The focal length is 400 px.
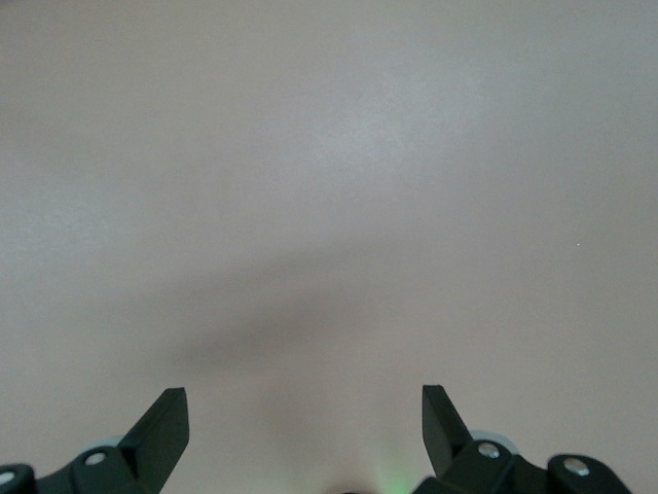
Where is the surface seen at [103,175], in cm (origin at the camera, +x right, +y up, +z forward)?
(-36.2, 11.6, 62.6)

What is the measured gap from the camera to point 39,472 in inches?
27.28

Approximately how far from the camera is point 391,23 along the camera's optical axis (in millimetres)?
589

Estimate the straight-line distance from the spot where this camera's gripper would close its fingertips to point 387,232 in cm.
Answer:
49.3

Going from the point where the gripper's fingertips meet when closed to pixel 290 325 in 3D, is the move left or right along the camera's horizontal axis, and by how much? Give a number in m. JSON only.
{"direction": "left", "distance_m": 0.058}

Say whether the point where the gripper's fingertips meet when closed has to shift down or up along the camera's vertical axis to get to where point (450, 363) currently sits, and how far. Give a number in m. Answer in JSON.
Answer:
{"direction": "down", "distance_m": 0.133}

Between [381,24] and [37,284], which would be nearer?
[381,24]

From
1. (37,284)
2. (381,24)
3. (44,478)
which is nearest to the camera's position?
(44,478)

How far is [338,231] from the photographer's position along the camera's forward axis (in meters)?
0.639

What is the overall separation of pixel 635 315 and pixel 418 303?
357 mm

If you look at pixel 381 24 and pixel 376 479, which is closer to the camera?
pixel 381 24

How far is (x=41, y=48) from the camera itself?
600 millimetres

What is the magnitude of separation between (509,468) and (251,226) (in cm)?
57.6

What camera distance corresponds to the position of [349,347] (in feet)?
2.190

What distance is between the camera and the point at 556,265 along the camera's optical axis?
2.090 feet

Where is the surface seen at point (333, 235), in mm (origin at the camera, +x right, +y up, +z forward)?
(3, 22, 640)

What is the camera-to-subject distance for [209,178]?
62.9 cm

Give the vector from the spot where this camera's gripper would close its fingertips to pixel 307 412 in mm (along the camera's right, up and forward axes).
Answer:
(-30, -221, 519)

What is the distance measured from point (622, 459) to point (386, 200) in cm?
60.8

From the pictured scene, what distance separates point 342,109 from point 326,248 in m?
0.217

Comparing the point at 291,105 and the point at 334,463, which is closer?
the point at 291,105

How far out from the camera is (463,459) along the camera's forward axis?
10.5 cm

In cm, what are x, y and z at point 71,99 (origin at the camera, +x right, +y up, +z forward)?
(-40.3, 23.1, 60.9)

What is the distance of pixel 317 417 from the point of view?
683mm

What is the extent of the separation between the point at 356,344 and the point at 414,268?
16.0 centimetres

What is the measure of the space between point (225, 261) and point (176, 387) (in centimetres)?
23.6

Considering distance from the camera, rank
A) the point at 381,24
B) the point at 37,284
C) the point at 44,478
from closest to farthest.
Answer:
the point at 44,478, the point at 381,24, the point at 37,284
